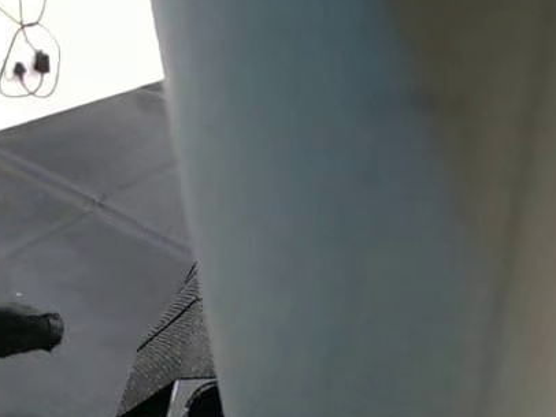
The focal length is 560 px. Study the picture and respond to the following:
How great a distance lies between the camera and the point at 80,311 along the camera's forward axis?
1.239 feet

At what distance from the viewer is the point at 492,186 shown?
0.04m

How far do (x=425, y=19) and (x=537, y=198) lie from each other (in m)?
0.02

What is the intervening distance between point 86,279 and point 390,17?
40.4 cm

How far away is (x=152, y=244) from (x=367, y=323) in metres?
0.43

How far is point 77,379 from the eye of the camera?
323 mm

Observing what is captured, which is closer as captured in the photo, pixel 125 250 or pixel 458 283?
pixel 458 283

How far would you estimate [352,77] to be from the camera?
0.04m

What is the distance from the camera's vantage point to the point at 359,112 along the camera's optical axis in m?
0.04

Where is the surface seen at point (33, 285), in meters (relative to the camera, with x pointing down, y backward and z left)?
(0.053, -0.396, 0.168)

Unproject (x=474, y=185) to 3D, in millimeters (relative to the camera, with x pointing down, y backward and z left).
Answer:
(-2, -41, -15)

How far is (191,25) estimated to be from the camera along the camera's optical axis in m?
0.04

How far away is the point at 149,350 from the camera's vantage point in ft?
0.25

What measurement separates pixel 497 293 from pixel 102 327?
1.163 feet

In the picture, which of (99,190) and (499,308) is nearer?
(499,308)

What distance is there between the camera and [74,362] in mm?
333

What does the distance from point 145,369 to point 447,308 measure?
4.2cm

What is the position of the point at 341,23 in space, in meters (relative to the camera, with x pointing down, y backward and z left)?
(-0.013, -0.038, -0.004)

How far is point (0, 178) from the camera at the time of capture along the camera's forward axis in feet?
1.69

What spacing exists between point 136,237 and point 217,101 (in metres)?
0.44

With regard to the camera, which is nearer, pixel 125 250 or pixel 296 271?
pixel 296 271
